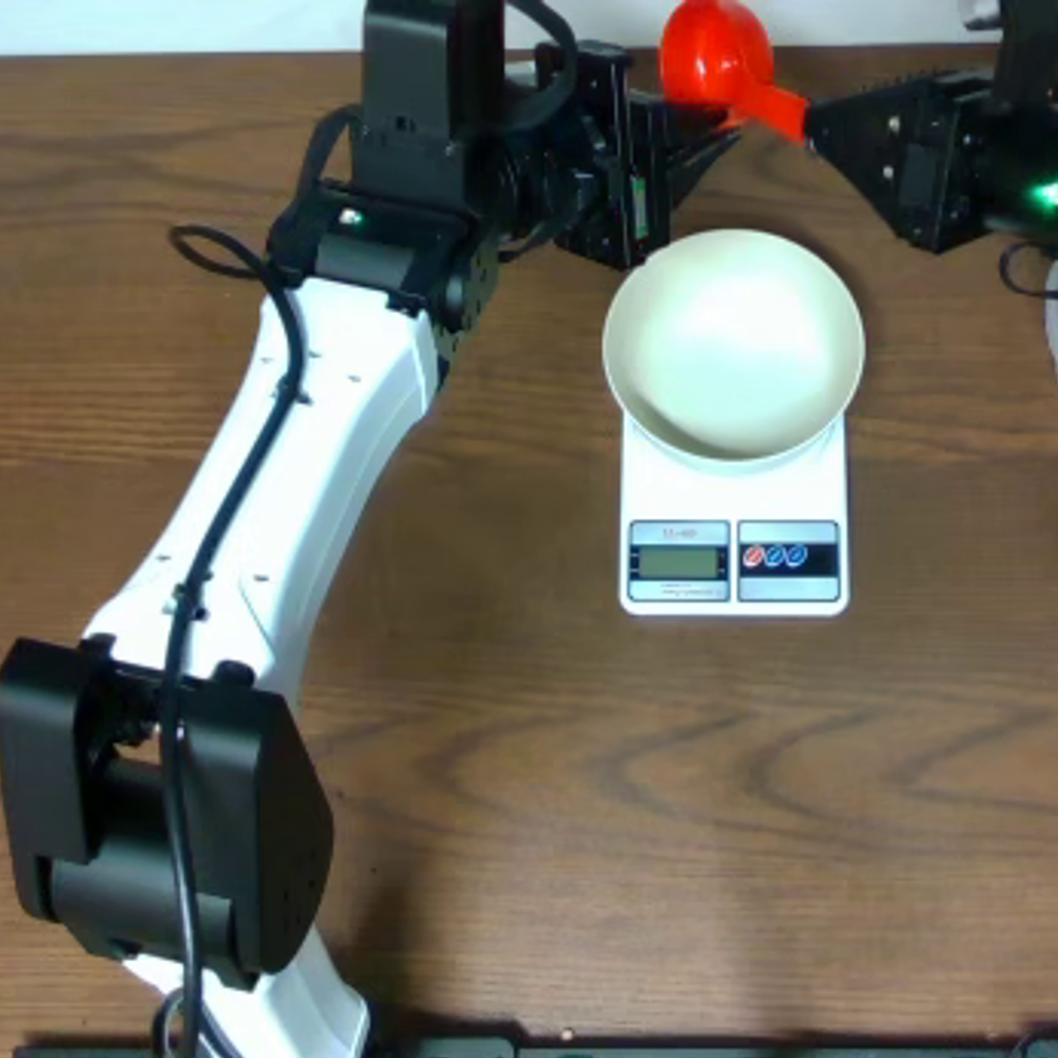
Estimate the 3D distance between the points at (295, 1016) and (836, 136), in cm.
47.3
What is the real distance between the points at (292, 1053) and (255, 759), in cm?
24.2
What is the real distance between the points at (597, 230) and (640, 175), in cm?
4.1
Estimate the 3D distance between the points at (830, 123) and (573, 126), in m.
0.123
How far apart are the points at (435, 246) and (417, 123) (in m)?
0.058
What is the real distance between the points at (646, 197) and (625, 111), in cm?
4.3
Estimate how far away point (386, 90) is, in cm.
57.0
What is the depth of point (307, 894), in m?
0.507
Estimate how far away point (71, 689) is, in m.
0.440
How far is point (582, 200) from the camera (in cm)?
66.3
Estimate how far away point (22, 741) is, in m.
0.445
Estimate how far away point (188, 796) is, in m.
0.443
